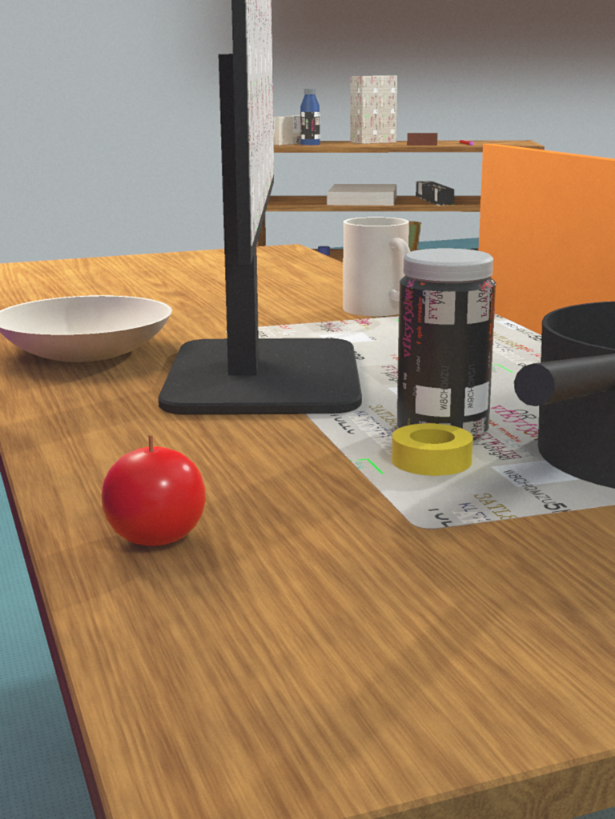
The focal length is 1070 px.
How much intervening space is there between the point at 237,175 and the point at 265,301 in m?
0.621

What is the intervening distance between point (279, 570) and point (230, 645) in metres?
0.084

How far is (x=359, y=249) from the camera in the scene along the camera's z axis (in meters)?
1.194

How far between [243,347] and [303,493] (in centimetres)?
25.8

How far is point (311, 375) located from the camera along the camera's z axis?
94.6cm

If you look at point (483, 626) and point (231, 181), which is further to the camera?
point (231, 181)

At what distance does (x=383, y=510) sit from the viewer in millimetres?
684

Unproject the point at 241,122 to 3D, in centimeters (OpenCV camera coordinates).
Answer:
(-4.1, -17.7, 66.1)

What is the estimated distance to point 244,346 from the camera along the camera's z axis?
0.939 m

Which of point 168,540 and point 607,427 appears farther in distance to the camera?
point 607,427

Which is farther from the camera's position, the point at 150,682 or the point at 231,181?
the point at 231,181

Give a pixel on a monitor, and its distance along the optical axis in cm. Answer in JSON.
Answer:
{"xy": [279, 361], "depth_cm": 99.2}

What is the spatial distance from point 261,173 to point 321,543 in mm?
340

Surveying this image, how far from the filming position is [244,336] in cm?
93.6

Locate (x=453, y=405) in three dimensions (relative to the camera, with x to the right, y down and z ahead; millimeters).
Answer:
(107, -3, 785)

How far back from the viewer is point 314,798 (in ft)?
1.365

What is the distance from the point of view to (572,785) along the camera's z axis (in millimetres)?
440

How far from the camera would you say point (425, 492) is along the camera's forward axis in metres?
0.712

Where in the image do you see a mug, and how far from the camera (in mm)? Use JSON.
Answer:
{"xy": [373, 265], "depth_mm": 1194}
